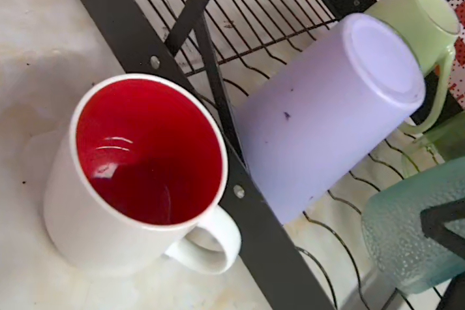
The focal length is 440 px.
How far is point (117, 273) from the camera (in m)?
0.257
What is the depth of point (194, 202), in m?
0.255
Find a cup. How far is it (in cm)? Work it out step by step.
Position in the image: (338, 100)
Opposite edges: (251, 175), (403, 41)
Apparent size = sqrt((403 - 251)^2 + (175 - 41)^2) = 203 px
Real size ≈ 11.8 cm
Depth = focal length * real size / apparent size = 440 * 11.8 / 203 = 25.6 cm
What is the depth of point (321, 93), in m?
0.239
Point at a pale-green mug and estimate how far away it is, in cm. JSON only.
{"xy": [416, 10], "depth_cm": 36.7}
